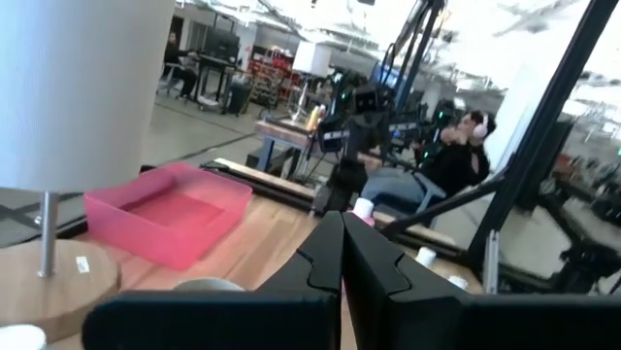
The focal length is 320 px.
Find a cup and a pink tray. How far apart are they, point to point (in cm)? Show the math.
Cup: at (210, 283), depth ~ 31.0 cm
Pink tray: at (192, 212), depth ~ 64.5 cm
Gap across the image ~ 14.9 cm
Depth gap = 64.5 - 31.0 = 33.5 cm
Total distance = sqrt(gap across the image**2 + depth gap**2) = sqrt(14.9**2 + 33.5**2) = 36.7 cm
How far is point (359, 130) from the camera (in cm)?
57.2
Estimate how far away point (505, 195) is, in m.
0.735
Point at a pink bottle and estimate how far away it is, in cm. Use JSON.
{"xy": [367, 205], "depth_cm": 51.7}
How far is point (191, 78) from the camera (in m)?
5.082
